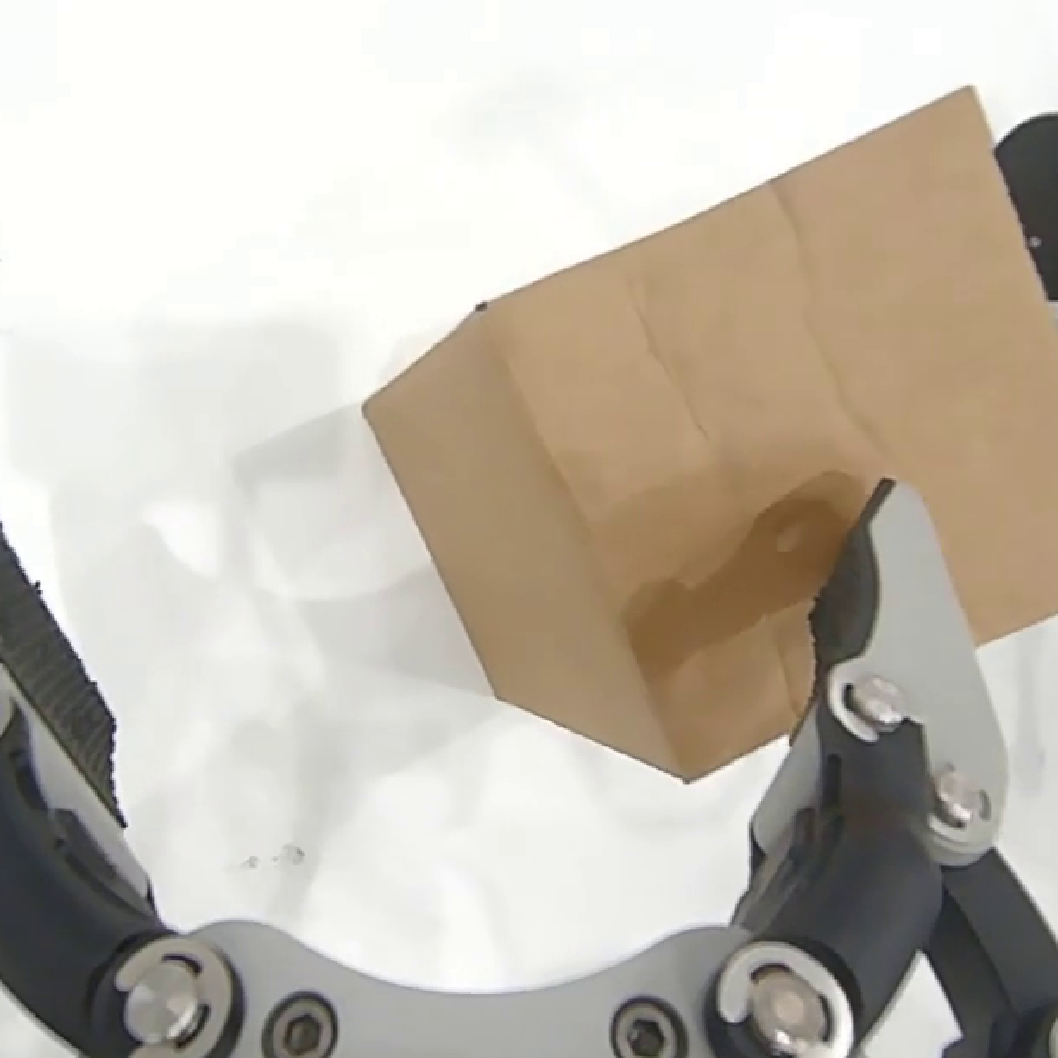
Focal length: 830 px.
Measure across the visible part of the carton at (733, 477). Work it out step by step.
True span ≈ 12.5 cm
Opposite edges: (453, 603), (1056, 333)
Apparent span = sqrt((1056 - 453)^2 + (603 - 333)^2) = 661 px
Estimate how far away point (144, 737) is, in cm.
17.4
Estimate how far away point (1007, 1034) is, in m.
0.069
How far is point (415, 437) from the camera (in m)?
0.174
